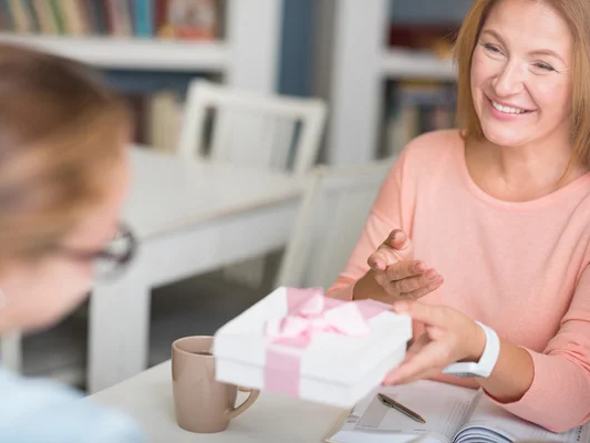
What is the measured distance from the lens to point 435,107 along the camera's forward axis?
3786mm

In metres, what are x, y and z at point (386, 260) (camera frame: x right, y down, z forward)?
(0.12, 0.05, 1.33)

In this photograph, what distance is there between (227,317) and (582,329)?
51.7 inches

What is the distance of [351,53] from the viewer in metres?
3.61

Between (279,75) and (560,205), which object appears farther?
(279,75)

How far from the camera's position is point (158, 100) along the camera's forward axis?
352 cm

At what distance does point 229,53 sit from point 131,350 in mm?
1648

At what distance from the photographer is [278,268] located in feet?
9.17

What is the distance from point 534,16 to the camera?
54.8 inches

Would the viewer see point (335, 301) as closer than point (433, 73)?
Yes

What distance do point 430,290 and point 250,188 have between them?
1.25 m

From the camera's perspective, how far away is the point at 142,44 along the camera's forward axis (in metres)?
3.41

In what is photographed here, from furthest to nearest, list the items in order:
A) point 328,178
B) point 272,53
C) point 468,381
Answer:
point 272,53, point 328,178, point 468,381

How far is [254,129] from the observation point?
2.93 metres

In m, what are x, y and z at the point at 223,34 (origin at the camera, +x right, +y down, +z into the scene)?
(-0.26, -0.68, 3.58)

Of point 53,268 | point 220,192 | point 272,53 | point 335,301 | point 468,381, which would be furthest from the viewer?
point 272,53

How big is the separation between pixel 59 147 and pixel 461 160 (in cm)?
97

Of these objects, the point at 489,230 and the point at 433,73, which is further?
the point at 433,73

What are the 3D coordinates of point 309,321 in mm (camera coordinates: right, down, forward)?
(14, 99, 976)

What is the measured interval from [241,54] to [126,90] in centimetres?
55

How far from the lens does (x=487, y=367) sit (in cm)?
119

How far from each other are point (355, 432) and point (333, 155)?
8.45 feet

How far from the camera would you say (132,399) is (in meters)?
1.24
